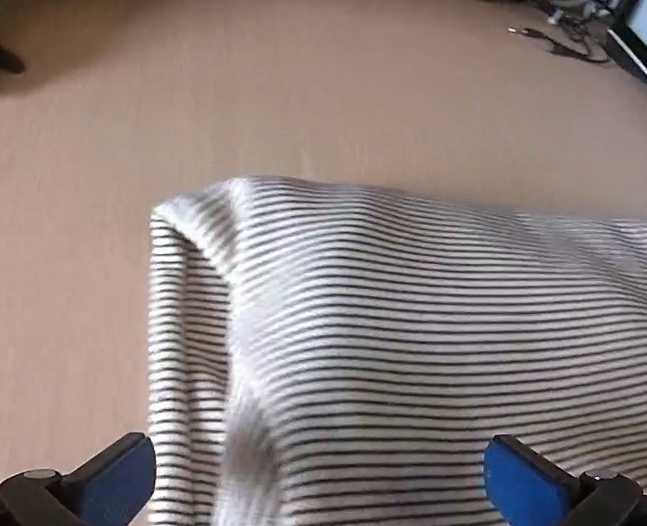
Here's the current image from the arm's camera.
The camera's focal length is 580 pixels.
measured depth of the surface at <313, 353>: 18 cm
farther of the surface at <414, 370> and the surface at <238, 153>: the surface at <238, 153>
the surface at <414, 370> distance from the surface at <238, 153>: 16 cm
